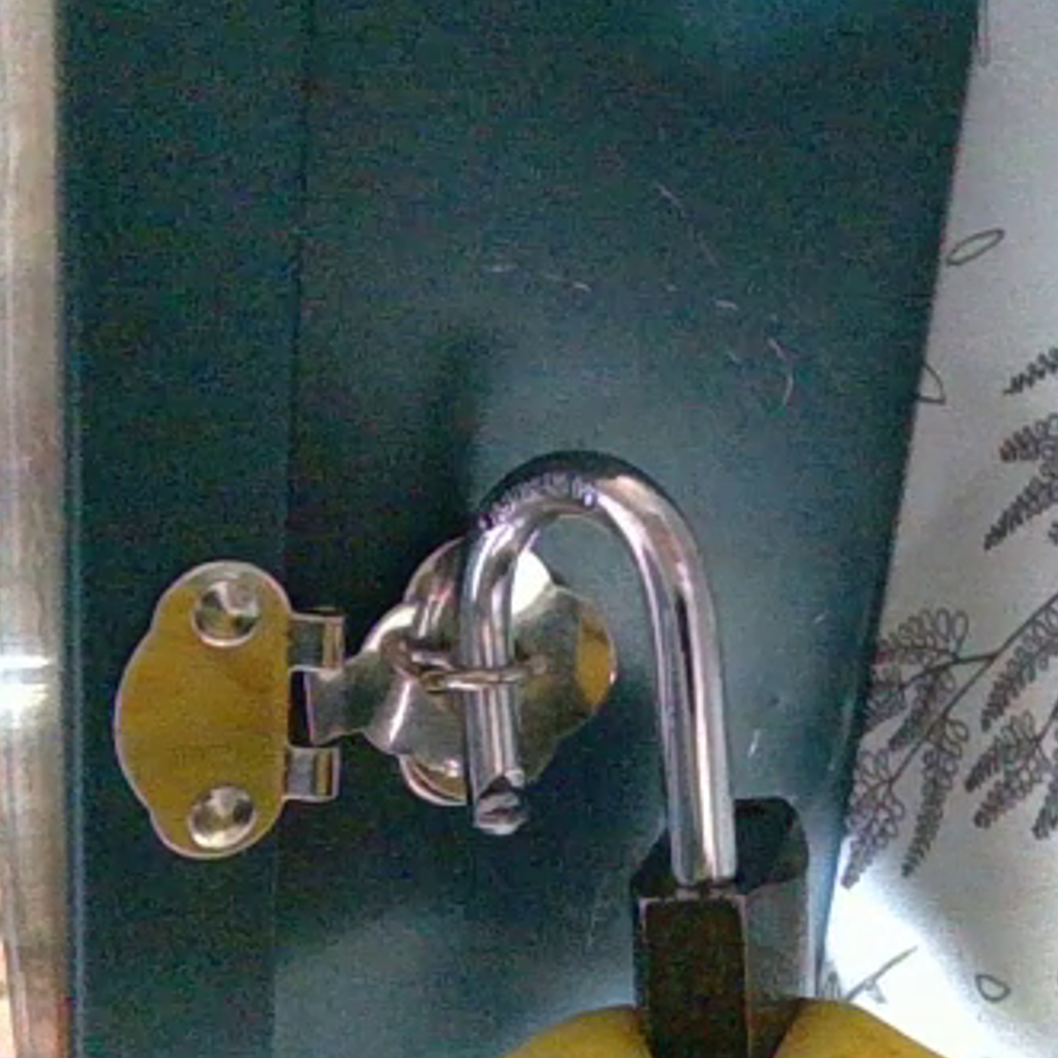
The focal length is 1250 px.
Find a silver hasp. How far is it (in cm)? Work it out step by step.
Location: (266, 707)
Endpoints: (115, 732), (602, 624)
Apparent span = √((602 - 115)² + (732 - 624)²) = 499 px
True span ≈ 3.9 cm
Distance = focal length × true span / apparent span = 1250 × 3.9 / 499 = 9.8 cm
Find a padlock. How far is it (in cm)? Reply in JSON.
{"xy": [720, 944], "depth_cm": 8.5}
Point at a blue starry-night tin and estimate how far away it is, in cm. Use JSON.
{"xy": [465, 231], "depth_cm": 9.6}
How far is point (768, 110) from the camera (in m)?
0.107
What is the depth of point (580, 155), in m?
0.099
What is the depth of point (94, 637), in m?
0.086
